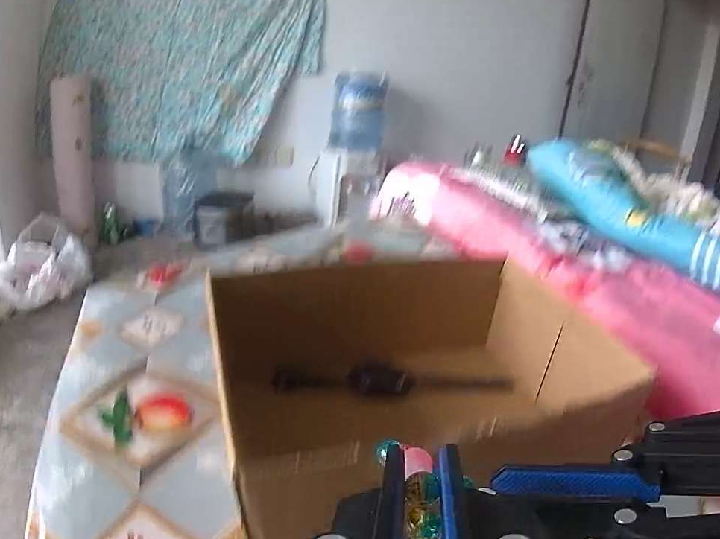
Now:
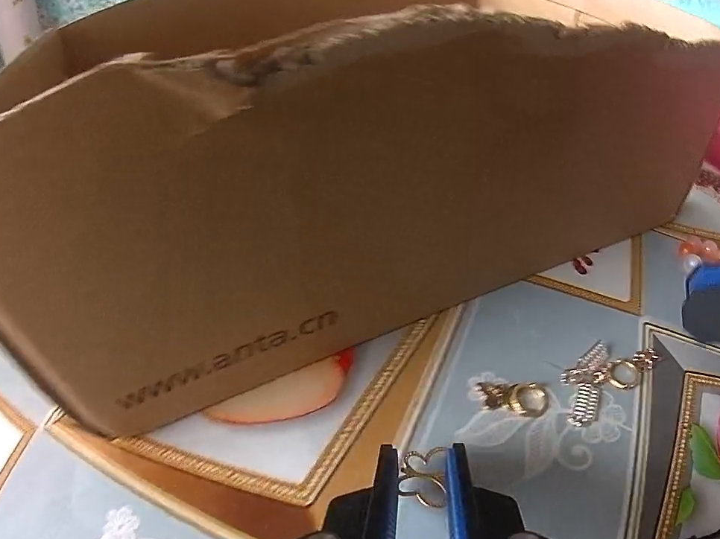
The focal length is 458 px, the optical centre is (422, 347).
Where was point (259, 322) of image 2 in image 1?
hidden
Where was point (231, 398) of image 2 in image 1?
out of view
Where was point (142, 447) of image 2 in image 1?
out of view
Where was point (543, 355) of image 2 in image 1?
out of view
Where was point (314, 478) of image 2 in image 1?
out of view
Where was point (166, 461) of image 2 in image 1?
out of view
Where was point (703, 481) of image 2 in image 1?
out of view
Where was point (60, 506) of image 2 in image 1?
out of view
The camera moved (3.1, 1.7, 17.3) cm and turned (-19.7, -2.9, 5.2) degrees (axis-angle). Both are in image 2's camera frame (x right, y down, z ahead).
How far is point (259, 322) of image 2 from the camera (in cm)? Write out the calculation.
Same point in image 1: hidden, so can't triangulate
Depth by eye ≈ 12.6 cm
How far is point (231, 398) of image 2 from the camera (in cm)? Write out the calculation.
Same point in image 1: out of view, so can't triangulate
Depth by eye ≈ 14.5 cm
